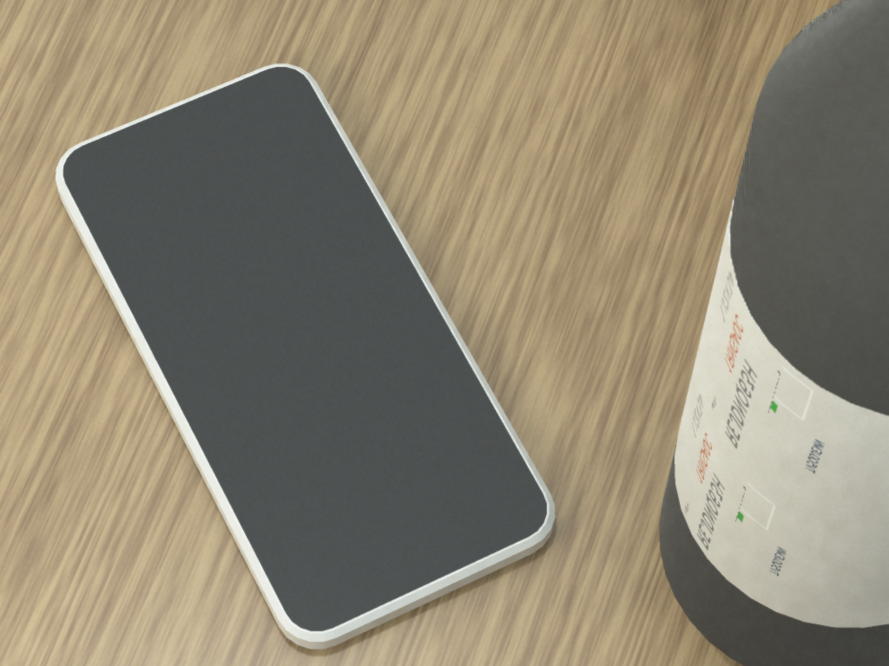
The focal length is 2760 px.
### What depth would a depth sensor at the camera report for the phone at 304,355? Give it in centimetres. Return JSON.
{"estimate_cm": 68.2}

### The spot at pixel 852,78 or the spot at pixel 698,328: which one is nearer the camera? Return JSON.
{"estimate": "spot at pixel 852,78"}

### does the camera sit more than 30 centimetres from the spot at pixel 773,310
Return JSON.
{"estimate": true}

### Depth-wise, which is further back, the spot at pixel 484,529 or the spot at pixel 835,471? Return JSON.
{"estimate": "spot at pixel 484,529"}

